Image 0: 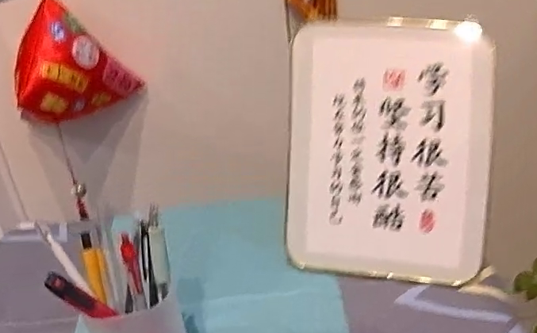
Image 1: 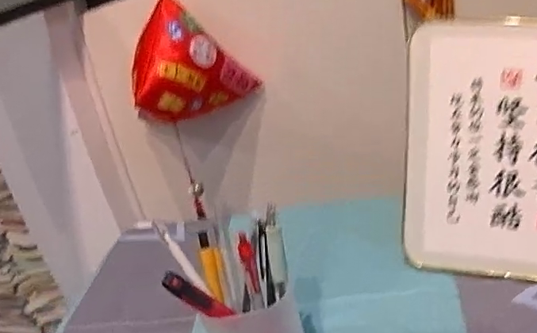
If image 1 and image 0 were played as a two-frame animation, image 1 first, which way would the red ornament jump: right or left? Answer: Left.
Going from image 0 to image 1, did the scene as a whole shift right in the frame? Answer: Yes.
